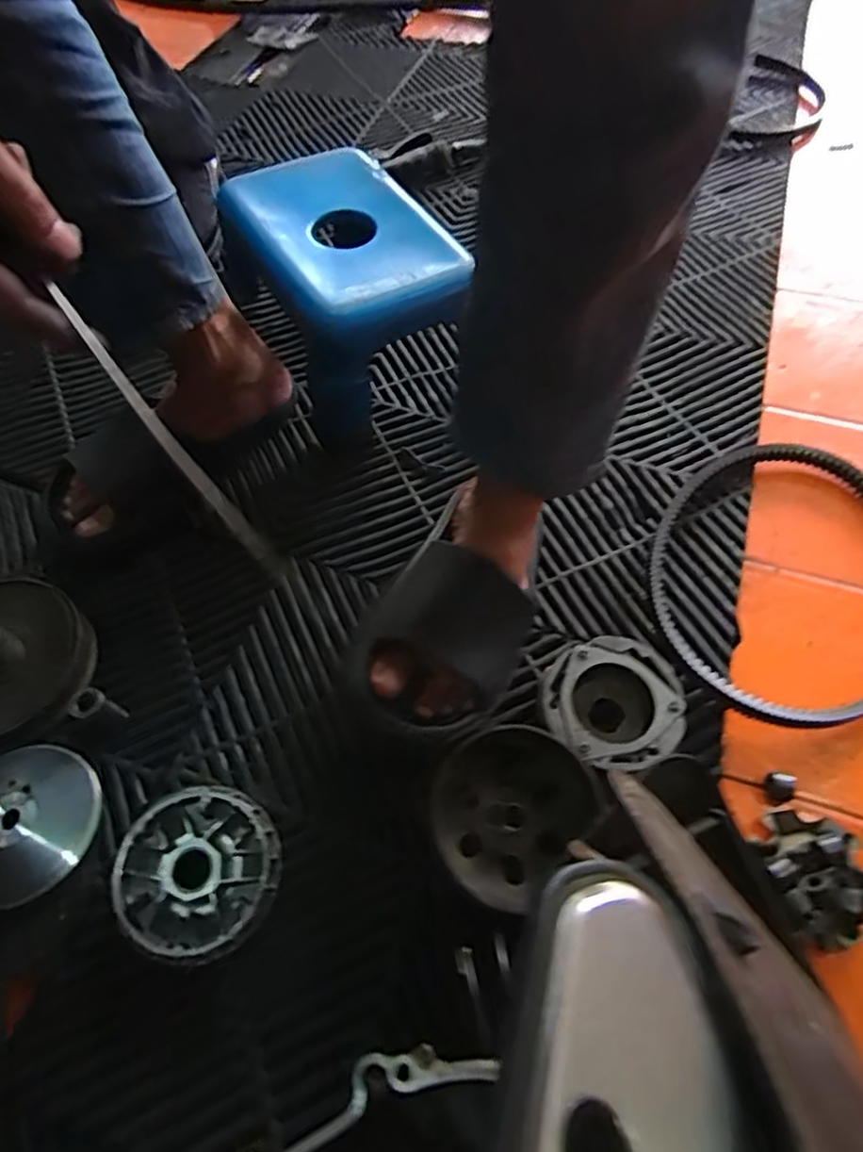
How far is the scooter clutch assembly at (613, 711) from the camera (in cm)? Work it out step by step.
Edges: (539, 703), (686, 703)
Real size ≈ 11.2 cm
Size in the image = 686 - 539 = 147 px
Focal length ≈ 650 px
Depth = focal length · real size / size in the image = 650 · 11.2 / 147 = 49.5 cm
